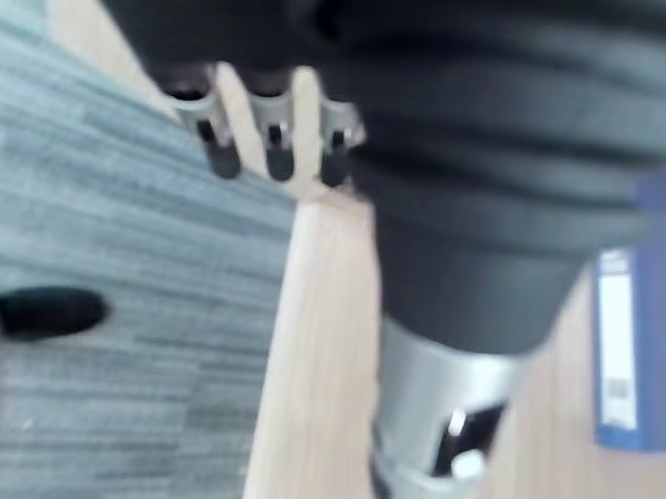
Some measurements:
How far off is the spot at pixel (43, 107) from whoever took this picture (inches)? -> 20.0
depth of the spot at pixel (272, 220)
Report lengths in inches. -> 26.4
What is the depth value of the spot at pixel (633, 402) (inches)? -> 12.4
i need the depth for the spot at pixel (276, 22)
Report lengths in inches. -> 2.4
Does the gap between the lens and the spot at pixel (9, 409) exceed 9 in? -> Yes.
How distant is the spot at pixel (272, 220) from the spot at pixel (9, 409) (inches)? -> 17.4
